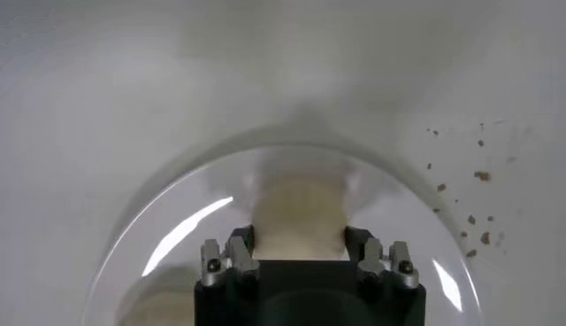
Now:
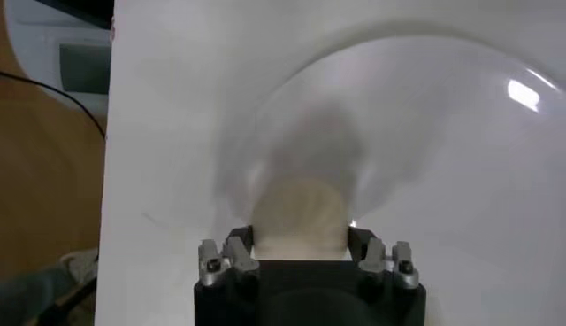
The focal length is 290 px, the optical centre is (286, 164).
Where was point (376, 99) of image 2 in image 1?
[243, 203]
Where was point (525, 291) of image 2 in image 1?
out of view
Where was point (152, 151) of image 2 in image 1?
[25, 274]
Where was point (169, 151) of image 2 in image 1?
[44, 271]
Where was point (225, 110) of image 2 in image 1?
[102, 224]
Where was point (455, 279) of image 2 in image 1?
out of view
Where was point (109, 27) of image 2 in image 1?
hidden
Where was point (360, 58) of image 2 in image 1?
[220, 170]
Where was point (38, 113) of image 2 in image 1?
out of view
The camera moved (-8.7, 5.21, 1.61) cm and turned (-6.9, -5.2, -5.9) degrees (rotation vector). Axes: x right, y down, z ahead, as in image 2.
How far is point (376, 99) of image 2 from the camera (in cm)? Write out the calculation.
Same point in image 1: (243, 203)
Lens distortion: small
With the camera's turn undone = (243, 203) rotated by (6.9, 5.2, 5.9) degrees = (268, 164)
Parallax in x = 268 - 376 = -108 px
Pixels from centre = 268 - 286 = -18 px
Depth = (focal length · move right - pixels from centre · move ahead) / parallax = (290 · (-8.7) - (-18) · 1.61) / (-108) = (-2523 - (-28.98)) / (-108) = -2494.02 / (-108) = 23.1 cm
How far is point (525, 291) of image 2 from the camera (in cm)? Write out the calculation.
Same point in image 1: out of view, so can't triangulate
Estimated depth ≈ 24.2 cm
